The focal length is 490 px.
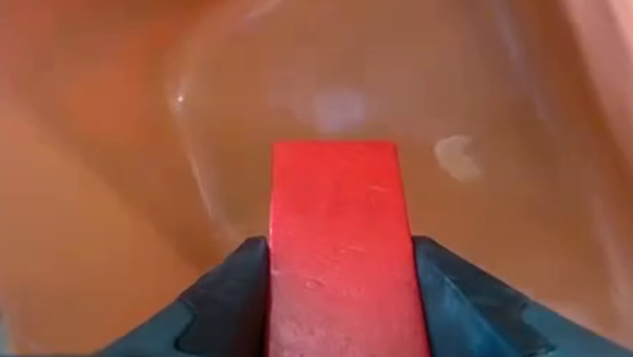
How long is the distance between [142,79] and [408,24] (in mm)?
91

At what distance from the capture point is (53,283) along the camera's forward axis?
5.10 inches

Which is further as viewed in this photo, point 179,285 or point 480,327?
point 179,285

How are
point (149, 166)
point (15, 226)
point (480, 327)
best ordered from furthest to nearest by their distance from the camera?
1. point (149, 166)
2. point (15, 226)
3. point (480, 327)

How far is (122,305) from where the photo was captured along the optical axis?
0.473 feet

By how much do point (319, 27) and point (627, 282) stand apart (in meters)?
0.115

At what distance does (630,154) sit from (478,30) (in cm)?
5.2

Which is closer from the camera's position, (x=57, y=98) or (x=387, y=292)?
(x=387, y=292)

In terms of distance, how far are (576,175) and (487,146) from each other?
2.4 cm

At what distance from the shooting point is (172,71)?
173 millimetres

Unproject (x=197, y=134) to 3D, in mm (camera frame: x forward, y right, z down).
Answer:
(177, -44, -16)

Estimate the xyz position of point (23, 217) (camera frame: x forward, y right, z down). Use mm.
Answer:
(125, -78, 10)

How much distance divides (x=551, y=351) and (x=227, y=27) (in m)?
0.142

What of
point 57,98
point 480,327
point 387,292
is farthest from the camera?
point 57,98

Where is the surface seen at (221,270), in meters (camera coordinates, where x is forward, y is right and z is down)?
(0.085, -0.017, 0.016)

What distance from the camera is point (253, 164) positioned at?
0.171 metres

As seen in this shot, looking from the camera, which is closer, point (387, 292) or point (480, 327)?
point (480, 327)

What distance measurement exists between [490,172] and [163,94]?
4.49 inches

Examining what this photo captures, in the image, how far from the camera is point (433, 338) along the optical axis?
88 millimetres

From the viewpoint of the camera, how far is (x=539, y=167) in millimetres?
139

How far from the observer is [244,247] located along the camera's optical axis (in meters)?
0.097

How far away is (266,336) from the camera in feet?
0.283

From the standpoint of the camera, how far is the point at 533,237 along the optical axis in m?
0.141
